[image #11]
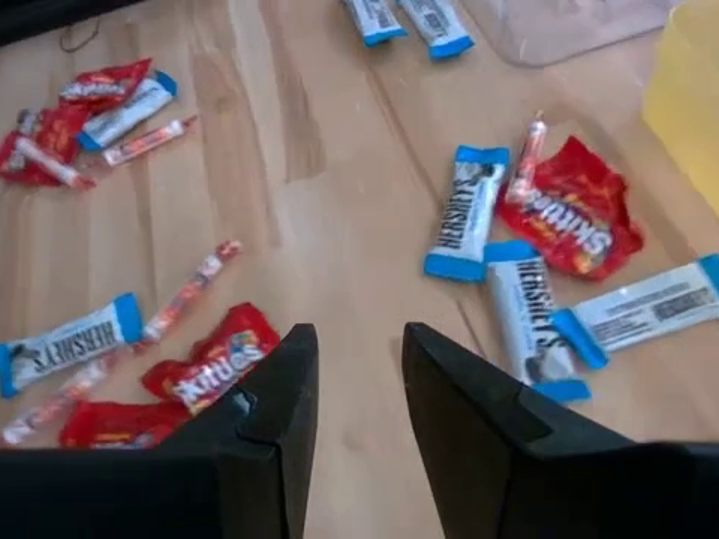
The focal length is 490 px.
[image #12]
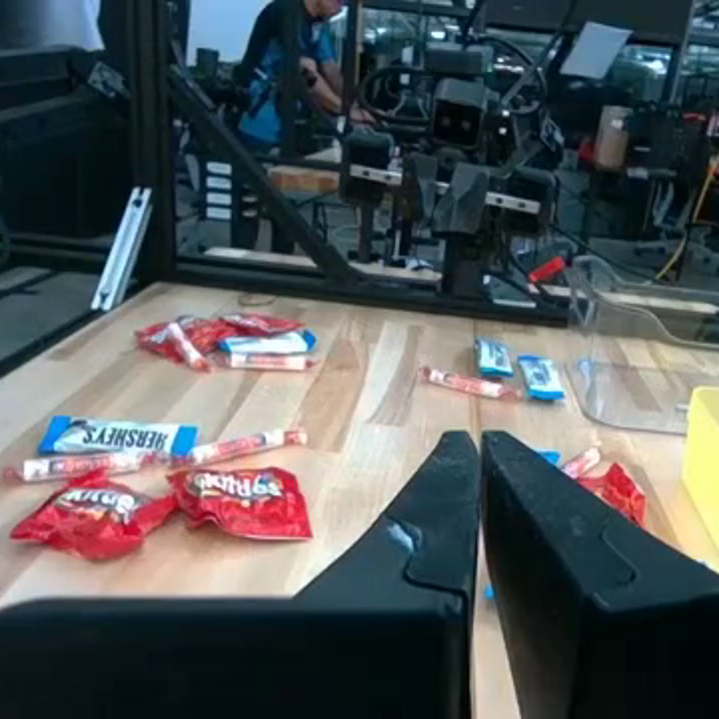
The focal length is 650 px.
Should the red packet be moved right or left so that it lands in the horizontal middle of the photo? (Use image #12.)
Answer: right
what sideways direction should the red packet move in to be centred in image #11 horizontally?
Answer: left
